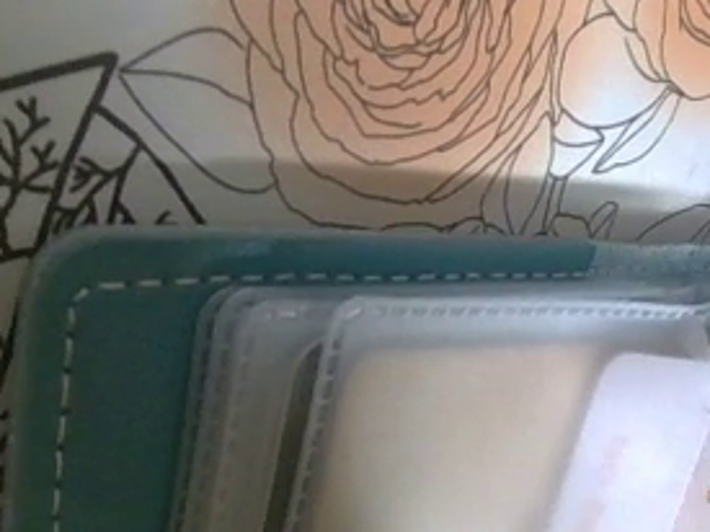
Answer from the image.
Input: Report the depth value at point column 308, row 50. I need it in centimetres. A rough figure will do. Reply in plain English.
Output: In camera coordinates, point column 308, row 50 has a depth of 8 centimetres.
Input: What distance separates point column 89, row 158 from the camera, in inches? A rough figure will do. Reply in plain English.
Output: In camera coordinates, point column 89, row 158 has a depth of 3 inches.
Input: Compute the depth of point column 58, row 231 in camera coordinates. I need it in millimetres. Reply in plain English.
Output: The camera is separated from point column 58, row 231 by 74 millimetres.
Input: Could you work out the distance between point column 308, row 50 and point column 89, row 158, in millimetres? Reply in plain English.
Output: distance from point column 308, row 50 to point column 89, row 158 is roughly 20 millimetres
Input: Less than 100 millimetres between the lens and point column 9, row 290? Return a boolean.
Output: true
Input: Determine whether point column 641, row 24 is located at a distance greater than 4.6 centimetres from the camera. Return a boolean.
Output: true
